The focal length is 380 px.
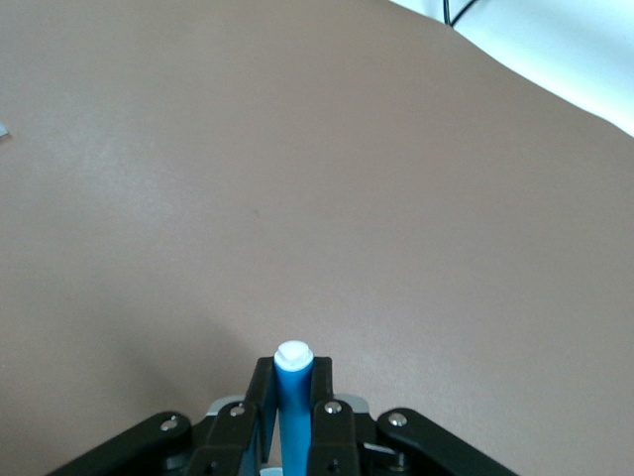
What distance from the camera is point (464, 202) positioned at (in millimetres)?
376

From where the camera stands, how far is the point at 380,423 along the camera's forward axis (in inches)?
4.30

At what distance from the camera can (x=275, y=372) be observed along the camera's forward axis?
0.500ft

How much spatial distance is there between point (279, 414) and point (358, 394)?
171 millimetres

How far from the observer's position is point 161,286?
0.343 metres

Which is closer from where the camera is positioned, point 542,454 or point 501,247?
point 542,454

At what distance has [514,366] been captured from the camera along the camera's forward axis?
32.3 cm

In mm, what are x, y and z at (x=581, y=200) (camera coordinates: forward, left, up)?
(378, -260, 39)

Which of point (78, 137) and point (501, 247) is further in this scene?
point (78, 137)

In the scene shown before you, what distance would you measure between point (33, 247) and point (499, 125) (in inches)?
18.92

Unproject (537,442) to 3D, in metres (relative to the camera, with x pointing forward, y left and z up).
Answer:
(0.303, -0.174, -0.162)

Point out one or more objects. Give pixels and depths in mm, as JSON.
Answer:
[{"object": "blue marker", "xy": [293, 392], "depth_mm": 149}]

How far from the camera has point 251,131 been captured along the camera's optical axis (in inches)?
15.81

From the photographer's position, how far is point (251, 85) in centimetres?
42.2

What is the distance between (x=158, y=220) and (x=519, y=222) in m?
0.347

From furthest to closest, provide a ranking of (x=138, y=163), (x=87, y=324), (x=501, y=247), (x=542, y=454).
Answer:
(x=138, y=163) > (x=501, y=247) > (x=87, y=324) > (x=542, y=454)

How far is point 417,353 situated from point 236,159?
25.3 cm

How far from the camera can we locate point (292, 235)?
362 mm
